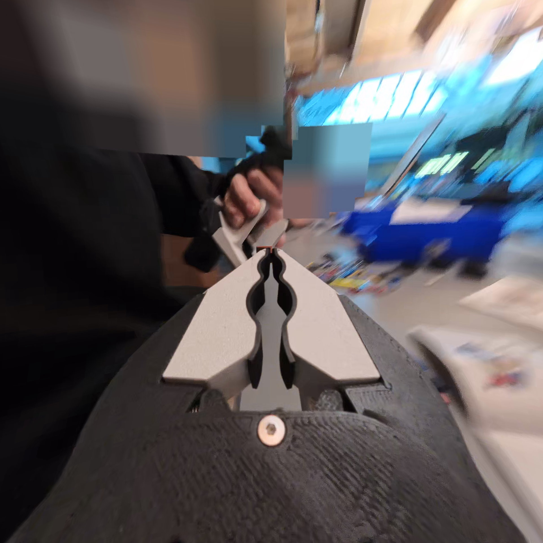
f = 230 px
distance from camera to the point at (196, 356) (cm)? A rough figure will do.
7

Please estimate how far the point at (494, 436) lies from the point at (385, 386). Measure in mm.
181

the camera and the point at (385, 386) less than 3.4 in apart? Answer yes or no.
Yes.

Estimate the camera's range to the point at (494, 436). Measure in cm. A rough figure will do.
16

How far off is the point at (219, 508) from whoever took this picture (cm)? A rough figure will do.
4

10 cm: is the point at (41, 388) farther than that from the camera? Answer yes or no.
Yes.

